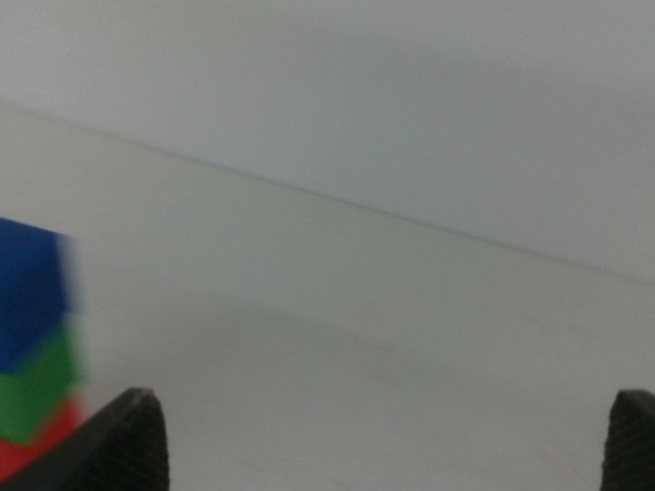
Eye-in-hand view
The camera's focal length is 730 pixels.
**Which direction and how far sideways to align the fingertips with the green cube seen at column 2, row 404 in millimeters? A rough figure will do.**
178 mm left

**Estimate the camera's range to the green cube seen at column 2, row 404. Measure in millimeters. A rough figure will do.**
357 mm

